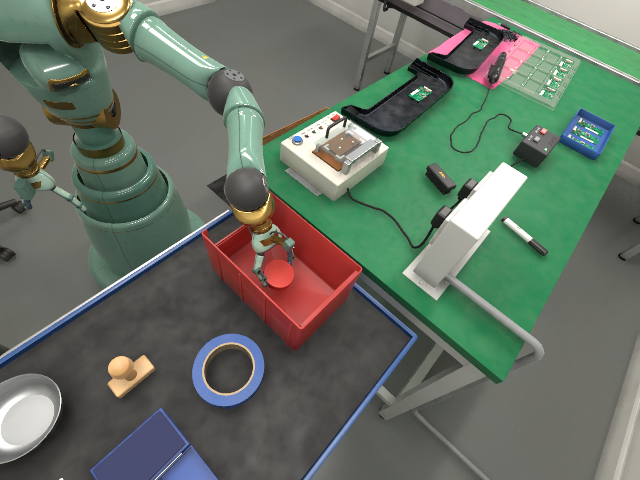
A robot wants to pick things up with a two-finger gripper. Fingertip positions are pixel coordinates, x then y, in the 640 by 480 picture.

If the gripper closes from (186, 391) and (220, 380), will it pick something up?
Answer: Yes

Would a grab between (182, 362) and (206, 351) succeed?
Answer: No

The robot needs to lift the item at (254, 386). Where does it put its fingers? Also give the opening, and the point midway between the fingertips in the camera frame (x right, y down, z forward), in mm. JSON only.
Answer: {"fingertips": [[188, 388], [214, 377]], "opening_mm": 41, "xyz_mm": [-189, 230, 551]}

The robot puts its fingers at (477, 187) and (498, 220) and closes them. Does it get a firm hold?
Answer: Yes

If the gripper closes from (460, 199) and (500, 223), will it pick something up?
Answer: Yes

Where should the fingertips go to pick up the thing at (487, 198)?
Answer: [[464, 197], [500, 220]]

